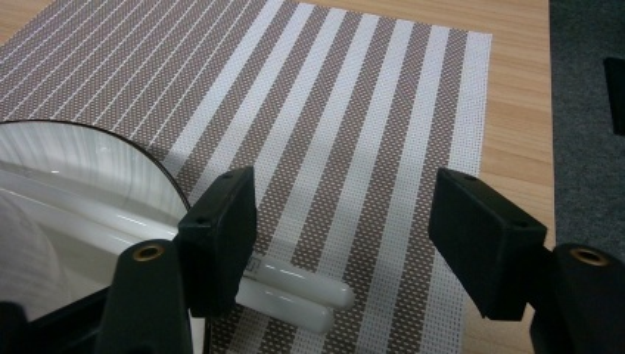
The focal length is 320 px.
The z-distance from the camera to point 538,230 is 7cm.
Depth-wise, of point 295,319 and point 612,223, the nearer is point 295,319.
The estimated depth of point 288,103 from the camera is 18cm.
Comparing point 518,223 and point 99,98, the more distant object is point 99,98.
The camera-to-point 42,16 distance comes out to 22cm.
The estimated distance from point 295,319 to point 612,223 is 98cm.
